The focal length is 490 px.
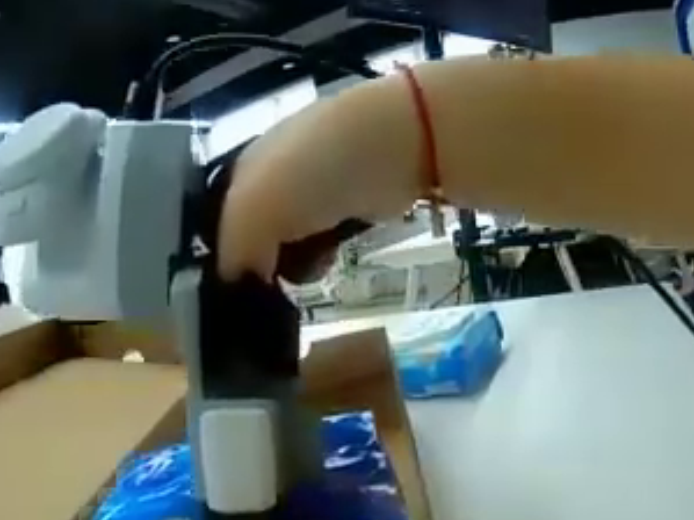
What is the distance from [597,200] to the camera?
14.9cm

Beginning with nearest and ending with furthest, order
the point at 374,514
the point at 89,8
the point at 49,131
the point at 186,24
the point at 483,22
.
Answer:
the point at 49,131, the point at 374,514, the point at 483,22, the point at 89,8, the point at 186,24

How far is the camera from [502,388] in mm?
429

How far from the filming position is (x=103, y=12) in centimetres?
275.5

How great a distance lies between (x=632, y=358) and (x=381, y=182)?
15.12 inches

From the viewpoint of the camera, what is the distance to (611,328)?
0.509 metres

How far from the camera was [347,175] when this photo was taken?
15.0 cm

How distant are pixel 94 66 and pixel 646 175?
14.015 ft

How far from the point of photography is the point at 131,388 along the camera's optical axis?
0.330 metres

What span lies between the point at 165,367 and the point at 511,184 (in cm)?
32.5

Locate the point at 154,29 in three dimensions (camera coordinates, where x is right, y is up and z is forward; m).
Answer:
(-1.516, 1.805, 3.271)

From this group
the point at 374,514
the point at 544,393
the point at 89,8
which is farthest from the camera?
the point at 89,8

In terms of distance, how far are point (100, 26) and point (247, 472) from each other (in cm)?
373.8

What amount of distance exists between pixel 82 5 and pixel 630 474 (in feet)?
11.619

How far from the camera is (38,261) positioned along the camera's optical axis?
5.39 inches

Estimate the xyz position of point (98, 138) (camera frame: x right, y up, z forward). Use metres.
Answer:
(-0.081, 0.041, 0.141)

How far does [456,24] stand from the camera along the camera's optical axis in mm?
834

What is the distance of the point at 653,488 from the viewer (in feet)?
0.710

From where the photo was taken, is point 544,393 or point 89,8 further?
point 89,8

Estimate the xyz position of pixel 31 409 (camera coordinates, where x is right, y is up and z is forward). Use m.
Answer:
(-0.220, -0.091, 0.272)

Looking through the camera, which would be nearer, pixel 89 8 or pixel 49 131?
pixel 49 131

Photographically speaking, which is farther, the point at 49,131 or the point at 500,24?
the point at 500,24

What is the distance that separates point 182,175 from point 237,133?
546.8 centimetres
